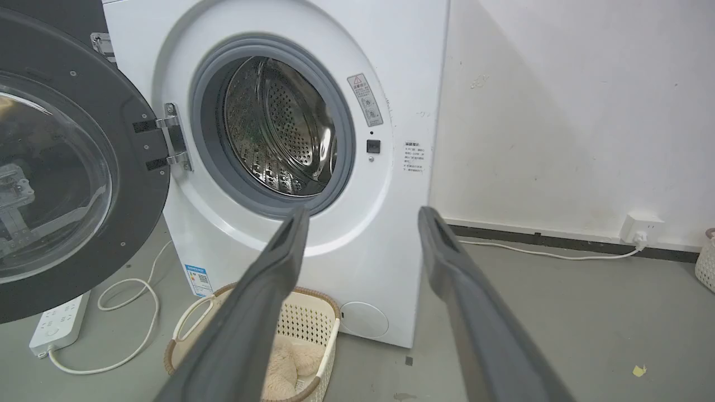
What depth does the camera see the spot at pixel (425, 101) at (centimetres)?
37.6 cm
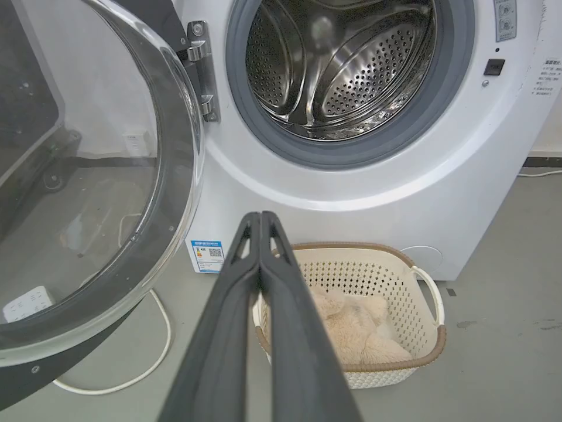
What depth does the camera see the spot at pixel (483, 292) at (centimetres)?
66.6 cm
